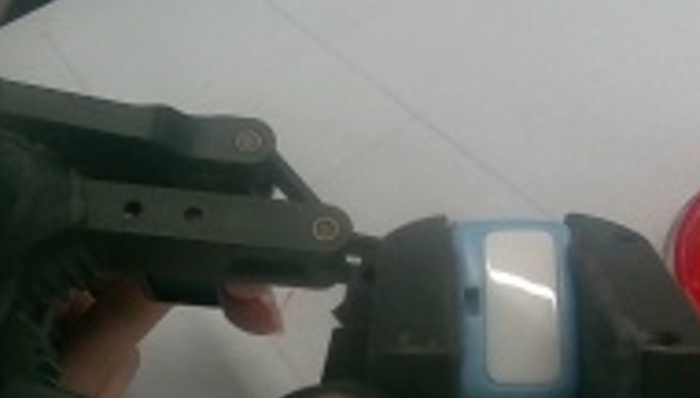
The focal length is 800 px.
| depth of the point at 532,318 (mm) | 92 |
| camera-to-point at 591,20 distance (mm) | 310 |
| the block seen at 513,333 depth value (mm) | 91 |
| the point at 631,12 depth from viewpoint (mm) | 306 |
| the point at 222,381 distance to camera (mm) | 247 |
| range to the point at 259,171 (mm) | 149 |
